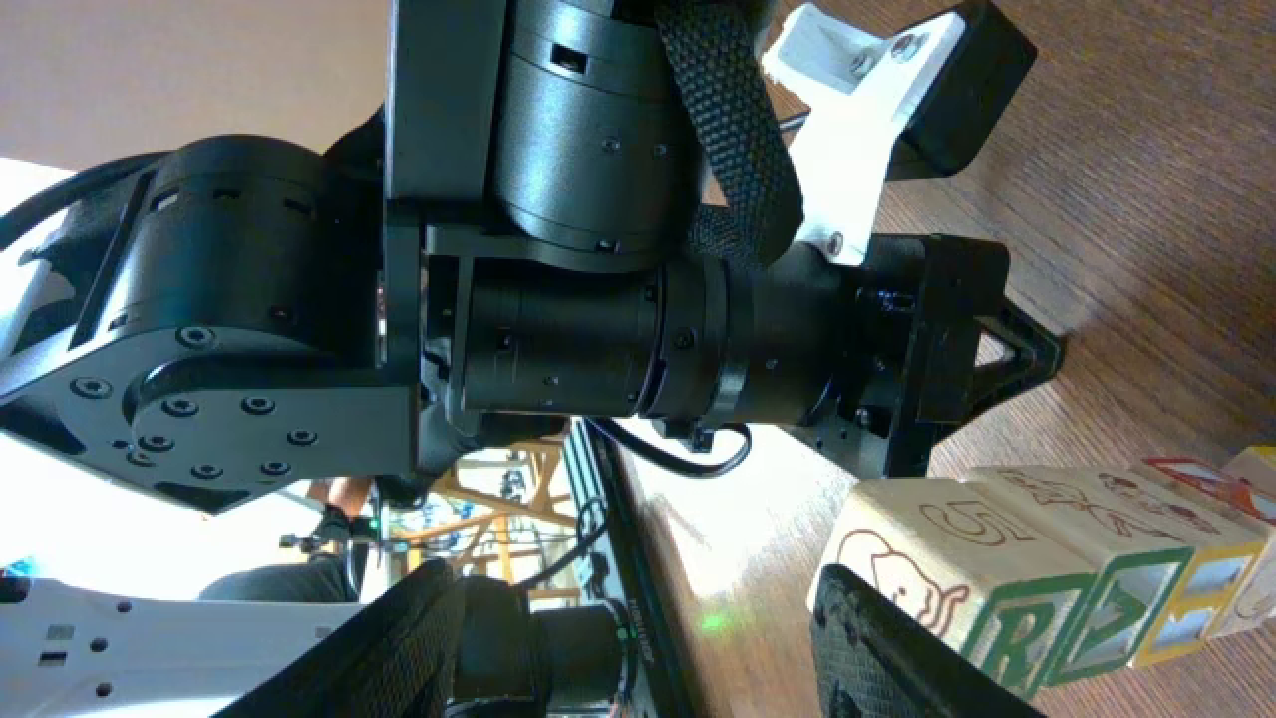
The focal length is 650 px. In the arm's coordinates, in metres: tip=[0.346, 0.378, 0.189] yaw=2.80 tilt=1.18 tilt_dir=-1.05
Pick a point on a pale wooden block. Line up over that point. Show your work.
Pale wooden block: at (954, 559)
Going straight down, the gripper lands at: (1226, 552)
Offset right in the picture ≈ 0.018 m, after correcting for the viewing angle (in raw pixels, the point is left of the landing spot)
Offset up in the picture ≈ 0.005 m
Picture right, in the arm's axes = (cos(yaw), sin(yaw)) = (cos(2.80), sin(2.80)) = (-0.942, 0.335)
Picture up, in the arm's axes = (-sin(yaw), cos(yaw)) = (-0.335, -0.942)
Move = offset right × picture right + offset up × picture up = 0.018 × (-0.942, 0.335) + 0.005 × (-0.335, -0.942) = (-0.019, 0.001) m
New position = tip + move = (0.346, 0.378) + (-0.019, 0.001) = (0.327, 0.379) m
Distance to move = √((-0.019)² + 0.001²) = 0.019 m
Already lined up (within 0.02 m)? 0.019 < 0.02, so yes
